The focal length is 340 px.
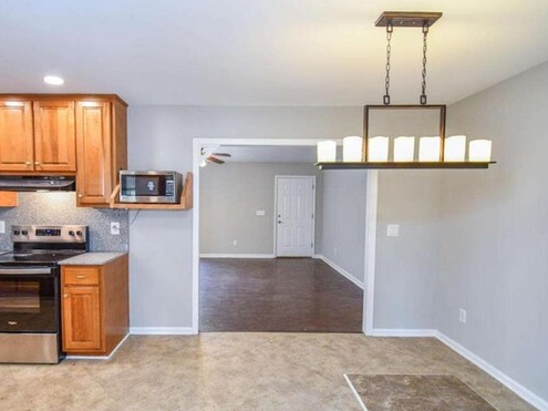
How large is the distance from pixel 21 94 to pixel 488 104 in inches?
168

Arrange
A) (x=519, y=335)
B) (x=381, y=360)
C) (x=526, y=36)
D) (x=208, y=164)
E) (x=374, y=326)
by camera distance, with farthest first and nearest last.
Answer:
(x=208, y=164) → (x=374, y=326) → (x=381, y=360) → (x=519, y=335) → (x=526, y=36)

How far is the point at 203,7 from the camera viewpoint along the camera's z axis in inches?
69.1

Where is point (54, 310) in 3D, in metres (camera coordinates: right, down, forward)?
(-1.91, 0.91, 2.84)

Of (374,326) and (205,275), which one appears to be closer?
(374,326)

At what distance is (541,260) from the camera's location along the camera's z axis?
256 cm

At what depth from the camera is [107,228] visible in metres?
3.51

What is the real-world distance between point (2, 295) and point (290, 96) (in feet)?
10.3

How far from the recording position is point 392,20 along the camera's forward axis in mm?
1894

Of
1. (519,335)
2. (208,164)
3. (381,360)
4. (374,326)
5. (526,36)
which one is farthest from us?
(208,164)

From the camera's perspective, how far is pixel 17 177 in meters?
3.10

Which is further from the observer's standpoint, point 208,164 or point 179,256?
point 208,164

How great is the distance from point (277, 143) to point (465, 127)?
185 centimetres

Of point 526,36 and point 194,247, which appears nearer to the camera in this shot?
point 526,36

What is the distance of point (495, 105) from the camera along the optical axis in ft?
10.0

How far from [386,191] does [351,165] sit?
207cm

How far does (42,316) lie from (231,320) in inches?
78.6

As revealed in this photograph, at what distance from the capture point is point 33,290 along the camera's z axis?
282 cm

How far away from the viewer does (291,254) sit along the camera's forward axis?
27.8 feet

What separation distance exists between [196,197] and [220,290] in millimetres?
2246

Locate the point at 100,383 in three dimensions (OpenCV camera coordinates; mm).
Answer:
(-1390, 1423, 2624)

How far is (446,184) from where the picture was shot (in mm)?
3713

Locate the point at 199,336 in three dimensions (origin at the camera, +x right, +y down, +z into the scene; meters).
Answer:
(-0.80, 1.40, 3.59)
